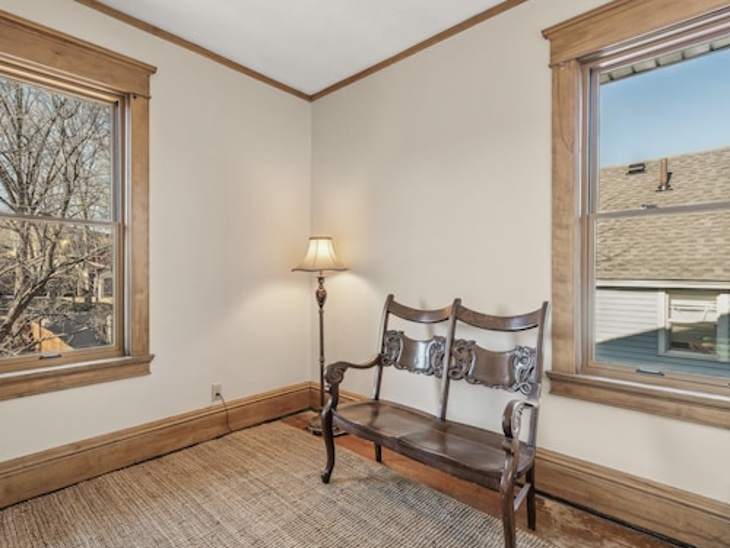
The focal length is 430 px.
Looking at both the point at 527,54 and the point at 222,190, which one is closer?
the point at 527,54

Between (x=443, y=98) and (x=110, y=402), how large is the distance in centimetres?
281

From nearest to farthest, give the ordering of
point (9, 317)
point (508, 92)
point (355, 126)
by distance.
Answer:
point (9, 317), point (508, 92), point (355, 126)

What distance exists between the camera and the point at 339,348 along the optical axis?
11.4ft

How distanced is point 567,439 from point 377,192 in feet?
6.47

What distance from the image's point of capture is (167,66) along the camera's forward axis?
2736 millimetres

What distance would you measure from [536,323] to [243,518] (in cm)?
175

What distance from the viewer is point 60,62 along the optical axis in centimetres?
225

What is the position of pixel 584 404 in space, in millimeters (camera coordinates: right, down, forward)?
(1128, 676, 2323)

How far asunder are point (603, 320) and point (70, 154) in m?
3.10

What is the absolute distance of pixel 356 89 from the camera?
3360 millimetres

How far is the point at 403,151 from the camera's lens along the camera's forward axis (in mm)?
3066

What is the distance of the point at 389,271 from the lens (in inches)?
124

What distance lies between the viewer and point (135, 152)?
255cm

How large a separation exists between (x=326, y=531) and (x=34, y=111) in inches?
105

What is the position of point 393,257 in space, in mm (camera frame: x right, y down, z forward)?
(194, -112, 3114)

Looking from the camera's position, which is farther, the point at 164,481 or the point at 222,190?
the point at 222,190

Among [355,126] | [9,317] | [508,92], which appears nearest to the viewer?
[9,317]

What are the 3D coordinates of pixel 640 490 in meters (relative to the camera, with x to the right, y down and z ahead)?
(1.29, 1.02, 2.13)

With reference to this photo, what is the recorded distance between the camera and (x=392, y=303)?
2840mm

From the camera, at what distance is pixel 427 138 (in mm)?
2945

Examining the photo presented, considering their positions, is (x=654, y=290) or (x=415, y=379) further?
(x=415, y=379)

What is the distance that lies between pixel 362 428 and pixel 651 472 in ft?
4.48
